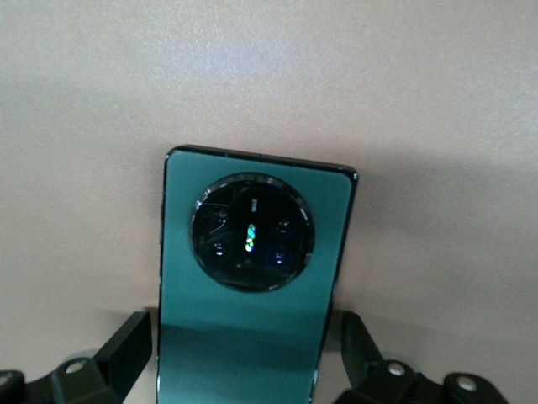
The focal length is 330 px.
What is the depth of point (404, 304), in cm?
14.0
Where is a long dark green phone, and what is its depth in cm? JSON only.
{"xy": [255, 223], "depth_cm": 11.9}
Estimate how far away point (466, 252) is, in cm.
13.3
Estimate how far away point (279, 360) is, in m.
0.138
